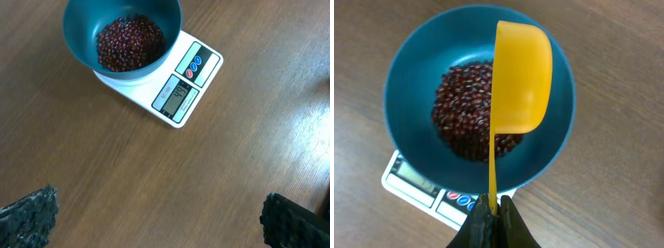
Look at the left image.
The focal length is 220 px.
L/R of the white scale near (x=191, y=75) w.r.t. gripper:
Right.
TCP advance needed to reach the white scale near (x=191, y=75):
30.8 cm.
